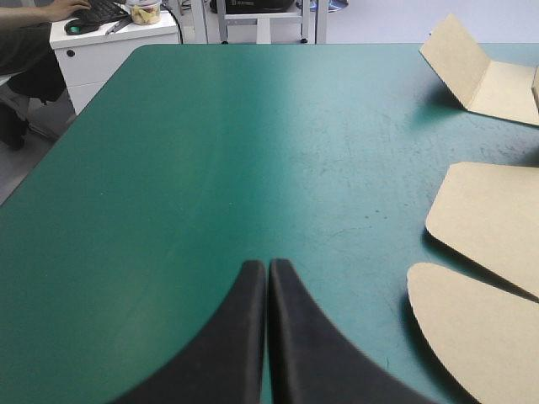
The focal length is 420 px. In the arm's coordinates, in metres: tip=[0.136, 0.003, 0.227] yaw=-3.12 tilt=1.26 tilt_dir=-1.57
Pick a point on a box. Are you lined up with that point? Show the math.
Box: pixel (488, 219)
Going straight down, the gripper lands: below the image
Gap right in the image ≈ 0.214 m
Gap up in the image ≈ 0.204 m
Image right, in the arm's axes = (cos(yaw), sin(yaw)) = (cos(-3.12), sin(-3.12)) = (-1.000, -0.022)
Image up, in the arm's axes = (-sin(yaw), cos(yaw)) = (0.022, -1.000)
Move = gap right · image right + gap up · image up = 0.214 · (-1.000, -0.022) + 0.204 · (0.022, -1.000) = (-0.210, -0.209) m
Goal = tip + move = (0.136, 0.003) + (-0.210, -0.209) = (-0.074, -0.206) m
Distance to move = √((-0.210)² + (-0.209)²) = 0.296 m
Lined up (within 0.02 m)? 0.296 ≥ 0.02, so no
